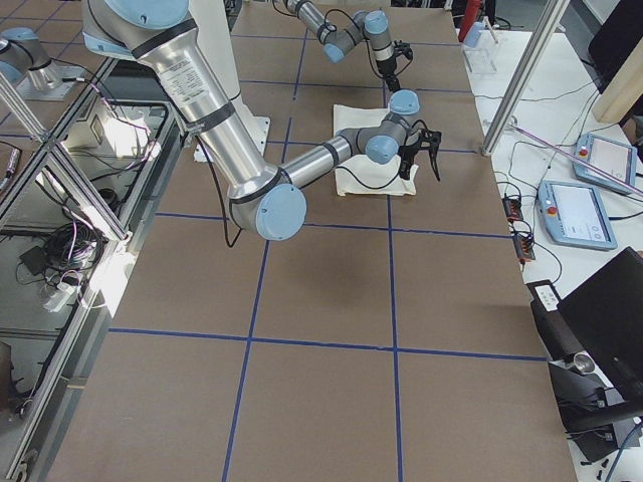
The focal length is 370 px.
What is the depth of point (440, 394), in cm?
93.8
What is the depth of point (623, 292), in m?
0.81
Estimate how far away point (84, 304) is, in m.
1.84
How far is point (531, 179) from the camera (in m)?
1.51
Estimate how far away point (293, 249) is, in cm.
118.8
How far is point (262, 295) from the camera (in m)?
1.10
